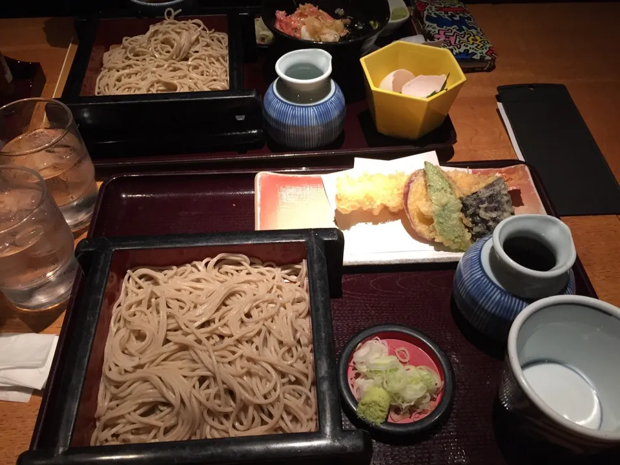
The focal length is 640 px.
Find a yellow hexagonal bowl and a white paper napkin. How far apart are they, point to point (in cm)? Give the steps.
Yellow hexagonal bowl: pixel (409, 106), depth ≈ 60.2 cm
White paper napkin: pixel (385, 224), depth ≈ 56.7 cm
Difference in the image plane ≈ 11.4 cm
Depth difference = 60.2 − 56.7 = 3.5 cm
Distance = √(difference in the image plane² + depth difference²) = √(11.4² + 3.5²) = 11.9 cm
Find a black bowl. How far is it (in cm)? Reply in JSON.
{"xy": [425, 350], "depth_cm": 48.0}
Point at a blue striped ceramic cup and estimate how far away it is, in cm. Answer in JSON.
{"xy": [509, 278], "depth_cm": 45.9}
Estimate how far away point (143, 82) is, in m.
0.670
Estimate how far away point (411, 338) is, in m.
0.483
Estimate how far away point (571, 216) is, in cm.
59.8
